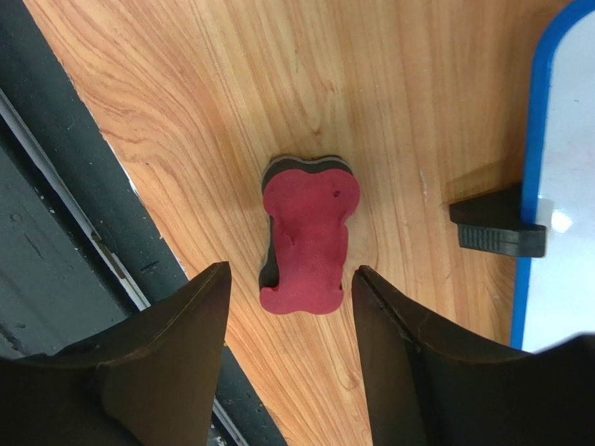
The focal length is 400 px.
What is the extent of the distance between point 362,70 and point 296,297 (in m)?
0.097

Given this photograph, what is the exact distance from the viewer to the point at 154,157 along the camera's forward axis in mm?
161

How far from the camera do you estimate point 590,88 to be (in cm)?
12.0

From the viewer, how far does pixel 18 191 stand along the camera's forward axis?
0.535ft

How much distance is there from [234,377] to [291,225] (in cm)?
13.0

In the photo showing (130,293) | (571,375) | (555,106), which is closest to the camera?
(571,375)

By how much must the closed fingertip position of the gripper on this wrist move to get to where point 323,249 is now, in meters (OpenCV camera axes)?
(0.014, -0.006, 0.015)

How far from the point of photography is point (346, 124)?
0.519 feet

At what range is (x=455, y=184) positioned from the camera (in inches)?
6.91

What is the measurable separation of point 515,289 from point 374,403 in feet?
0.343

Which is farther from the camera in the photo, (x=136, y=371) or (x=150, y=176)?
(x=150, y=176)

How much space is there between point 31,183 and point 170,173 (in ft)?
0.190

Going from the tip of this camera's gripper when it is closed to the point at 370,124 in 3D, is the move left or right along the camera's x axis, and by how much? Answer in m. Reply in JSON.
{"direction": "right", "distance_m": 0.032}

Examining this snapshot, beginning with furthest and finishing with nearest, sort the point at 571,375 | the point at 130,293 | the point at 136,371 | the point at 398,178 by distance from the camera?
the point at 130,293
the point at 398,178
the point at 136,371
the point at 571,375

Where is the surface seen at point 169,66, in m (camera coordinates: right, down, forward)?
(-0.046, -0.057, 0.143)

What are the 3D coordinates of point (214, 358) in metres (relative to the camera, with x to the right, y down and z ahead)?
(-0.024, 0.039, 0.115)

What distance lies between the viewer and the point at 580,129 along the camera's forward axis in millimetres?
127

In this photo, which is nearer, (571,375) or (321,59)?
(571,375)

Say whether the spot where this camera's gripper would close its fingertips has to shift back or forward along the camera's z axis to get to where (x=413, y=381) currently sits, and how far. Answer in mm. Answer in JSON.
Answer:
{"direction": "back", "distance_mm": 80}

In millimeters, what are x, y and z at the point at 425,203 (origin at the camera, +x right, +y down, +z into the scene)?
(57, -9, 180)

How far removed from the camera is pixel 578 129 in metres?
0.127

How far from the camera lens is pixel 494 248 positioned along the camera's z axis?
157 millimetres

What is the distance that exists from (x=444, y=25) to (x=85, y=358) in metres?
0.148

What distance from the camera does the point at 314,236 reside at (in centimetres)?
16.1

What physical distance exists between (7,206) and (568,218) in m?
0.223

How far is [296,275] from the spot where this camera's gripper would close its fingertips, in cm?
2.1

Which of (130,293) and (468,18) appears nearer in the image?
(468,18)
